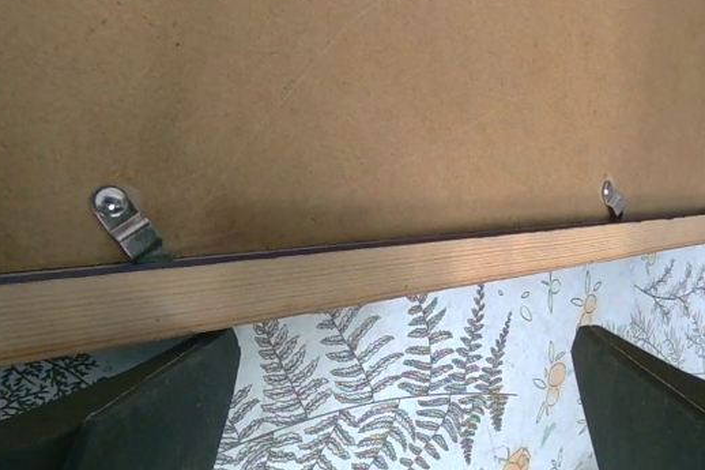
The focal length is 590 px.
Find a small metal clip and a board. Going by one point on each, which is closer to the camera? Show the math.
Small metal clip: at (121, 218), depth ≈ 12.5 cm
Board: at (362, 98), depth ≈ 15.9 cm
Compare the depths: 12.5 < 15.9
Closer: small metal clip
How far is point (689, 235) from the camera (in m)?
0.284
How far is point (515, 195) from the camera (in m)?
0.205
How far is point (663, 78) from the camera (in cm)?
25.7
